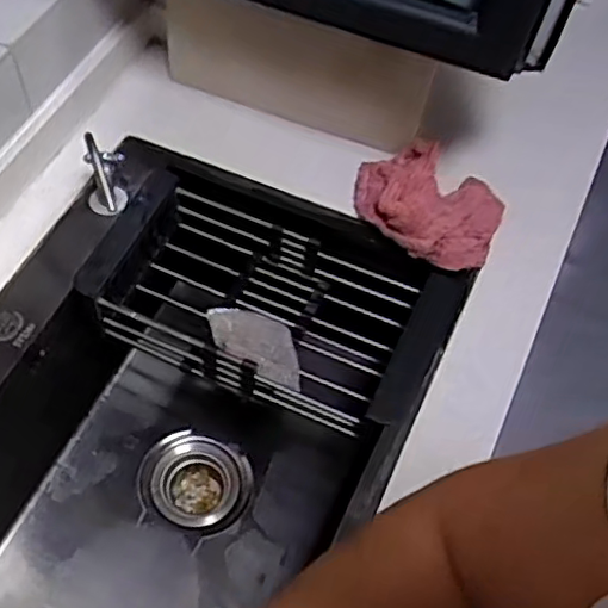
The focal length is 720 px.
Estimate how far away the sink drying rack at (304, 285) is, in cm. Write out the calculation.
Edge pixels: (103, 238), (432, 366)
Physical span: about 38.6 cm
Apparent span = sqrt((432 - 103)^2 + (366 - 238)^2) = 353 px
Depth = focal length * physical span / apparent span = 720 * 38.6 / 353 = 78.7 cm
